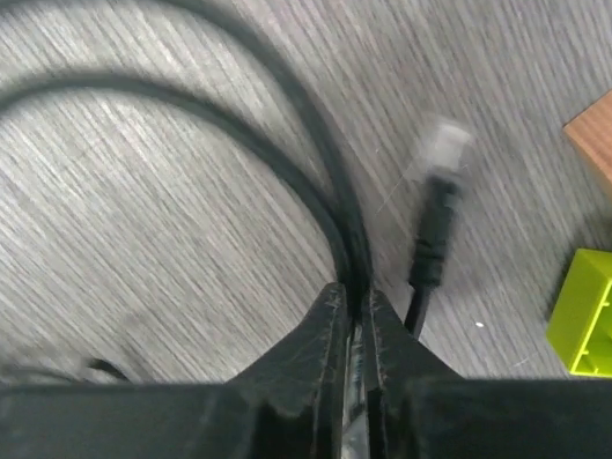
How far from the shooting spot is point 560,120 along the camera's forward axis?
0.420ft

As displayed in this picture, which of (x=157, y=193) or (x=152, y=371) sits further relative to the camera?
(x=152, y=371)

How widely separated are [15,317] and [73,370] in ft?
0.078

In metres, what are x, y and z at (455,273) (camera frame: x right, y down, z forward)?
(0.046, 0.013, 0.148)

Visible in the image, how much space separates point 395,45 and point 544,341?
10.6 cm

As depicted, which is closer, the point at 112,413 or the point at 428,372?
the point at 112,413

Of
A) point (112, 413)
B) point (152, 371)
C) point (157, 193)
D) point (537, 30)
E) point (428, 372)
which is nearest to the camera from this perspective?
point (112, 413)

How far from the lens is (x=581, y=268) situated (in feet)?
0.442

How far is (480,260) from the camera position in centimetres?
14.6

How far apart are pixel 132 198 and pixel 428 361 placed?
93mm

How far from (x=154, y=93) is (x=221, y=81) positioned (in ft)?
0.055

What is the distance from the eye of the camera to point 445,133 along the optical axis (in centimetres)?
13.1

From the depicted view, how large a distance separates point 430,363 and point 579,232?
0.085m

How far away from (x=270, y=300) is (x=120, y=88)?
0.070 meters

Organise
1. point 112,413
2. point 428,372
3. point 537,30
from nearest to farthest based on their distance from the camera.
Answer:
point 112,413 → point 428,372 → point 537,30

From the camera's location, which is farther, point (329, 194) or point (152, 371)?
point (152, 371)

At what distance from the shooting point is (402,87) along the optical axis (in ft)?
0.415

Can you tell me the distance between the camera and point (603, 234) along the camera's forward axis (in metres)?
0.141

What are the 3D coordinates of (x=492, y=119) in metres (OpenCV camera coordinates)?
(0.050, -0.029, 0.129)

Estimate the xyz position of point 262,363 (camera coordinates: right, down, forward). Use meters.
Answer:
(-0.007, 0.023, 0.089)

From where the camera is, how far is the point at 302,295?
15.2 centimetres

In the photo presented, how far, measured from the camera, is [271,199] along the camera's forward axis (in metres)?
0.140

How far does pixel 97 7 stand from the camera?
0.402 ft
